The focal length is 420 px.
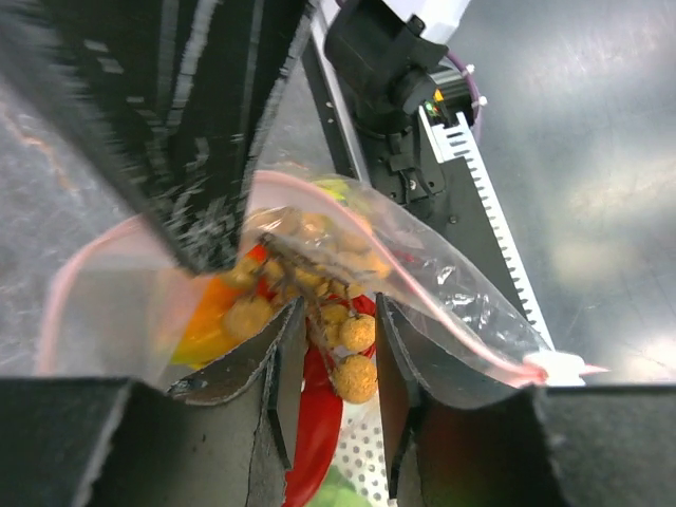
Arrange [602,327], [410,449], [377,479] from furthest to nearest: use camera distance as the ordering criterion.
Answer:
[602,327]
[377,479]
[410,449]

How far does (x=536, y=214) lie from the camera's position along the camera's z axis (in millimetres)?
418

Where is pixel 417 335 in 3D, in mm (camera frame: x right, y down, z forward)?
(19, 20, 106)

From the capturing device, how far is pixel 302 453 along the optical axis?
0.195 meters

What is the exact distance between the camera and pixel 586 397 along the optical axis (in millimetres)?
34

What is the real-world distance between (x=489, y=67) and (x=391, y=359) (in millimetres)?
452

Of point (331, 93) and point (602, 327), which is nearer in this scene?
point (602, 327)

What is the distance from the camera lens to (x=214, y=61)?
8.7cm

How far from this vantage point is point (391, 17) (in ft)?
0.956

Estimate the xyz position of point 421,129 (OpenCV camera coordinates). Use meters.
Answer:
(0.081, -0.130, 0.428)

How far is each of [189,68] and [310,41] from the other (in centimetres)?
43.0

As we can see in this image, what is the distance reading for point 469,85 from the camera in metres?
0.443

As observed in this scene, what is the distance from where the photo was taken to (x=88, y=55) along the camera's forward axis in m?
0.067

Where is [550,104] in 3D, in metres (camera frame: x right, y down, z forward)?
(0.224, -0.164, 0.445)

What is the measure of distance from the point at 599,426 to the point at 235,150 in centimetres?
9.2

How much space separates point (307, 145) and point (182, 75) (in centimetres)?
36.2

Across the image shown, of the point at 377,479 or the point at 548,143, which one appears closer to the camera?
the point at 377,479

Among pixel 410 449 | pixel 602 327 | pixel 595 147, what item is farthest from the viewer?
pixel 595 147

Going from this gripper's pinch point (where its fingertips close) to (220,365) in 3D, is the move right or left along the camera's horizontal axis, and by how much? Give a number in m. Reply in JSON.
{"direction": "left", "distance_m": 0.024}

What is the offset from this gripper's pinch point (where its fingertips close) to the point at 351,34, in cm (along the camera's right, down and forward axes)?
(0.7, -18.3, 15.7)

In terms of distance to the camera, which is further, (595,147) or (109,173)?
(595,147)

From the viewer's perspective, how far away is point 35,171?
425mm

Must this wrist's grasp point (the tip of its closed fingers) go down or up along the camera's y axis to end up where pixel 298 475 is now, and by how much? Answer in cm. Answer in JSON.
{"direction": "down", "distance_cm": 8.3}

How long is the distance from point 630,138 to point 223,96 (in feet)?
1.601

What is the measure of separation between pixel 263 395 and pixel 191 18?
0.072 meters

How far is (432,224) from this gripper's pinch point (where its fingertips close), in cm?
28.3

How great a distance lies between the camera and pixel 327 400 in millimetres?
214
